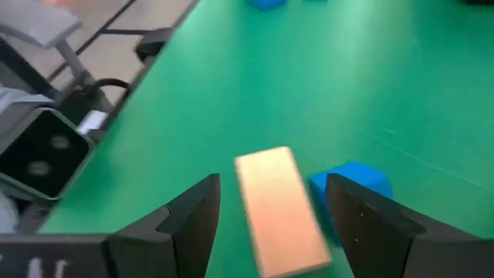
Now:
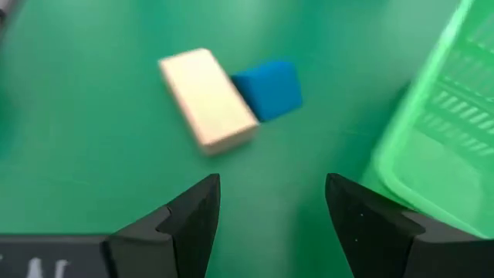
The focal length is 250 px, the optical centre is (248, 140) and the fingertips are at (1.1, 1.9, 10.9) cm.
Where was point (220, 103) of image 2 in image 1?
[290, 225]
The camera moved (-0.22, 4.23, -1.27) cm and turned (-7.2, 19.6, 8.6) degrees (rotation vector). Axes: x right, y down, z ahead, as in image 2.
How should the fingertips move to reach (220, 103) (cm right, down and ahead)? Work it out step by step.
Same point in image 1: (290, 225)
Lens distortion: small
With the camera's turn undone = (290, 225) rotated by (7.2, -19.6, -8.6) degrees = (213, 190)
Disparity in y = 190 - 103 = 87 px
Pixels from centre = 190 - 140 = 50 px
Depth = (focal length * move down - pixels from centre * move ahead) / disparity = (250 * 4.23 - 50 * (-1.27)) / 87 = (1057.5 - (-63.5)) / 87 = 1121 / 87 = 12.9 cm
Right of the camera = (x - centre x) * depth / focal length = (220 - 248) * 12.9 / 250 = -1.4 cm
Down from the camera = (y - centre y) * depth / focal length = (103 - 140) * 12.9 / 250 = -1.9 cm
Offset = (right, down, depth) - fingertips = (-1.4, -1.9, 12.9) - (1.1, 1.9, 10.9) = (-2.5, -3.8, 2.0) cm
If I closed now, would that point be between the fingertips? no
